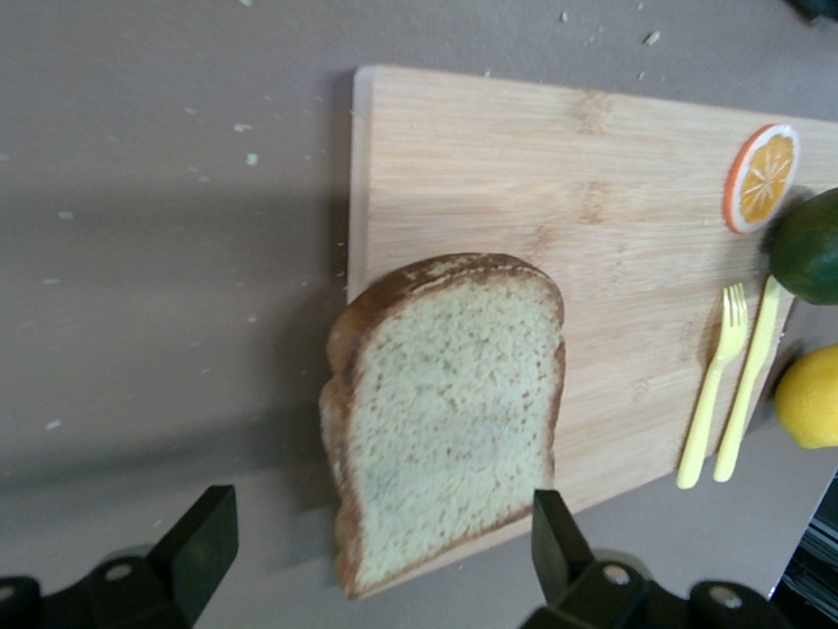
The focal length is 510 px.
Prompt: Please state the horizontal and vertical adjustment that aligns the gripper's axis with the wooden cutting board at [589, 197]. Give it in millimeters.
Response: Move the gripper 85 mm right and 105 mm up.

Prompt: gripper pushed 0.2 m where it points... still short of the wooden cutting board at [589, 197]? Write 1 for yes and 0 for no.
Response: 0

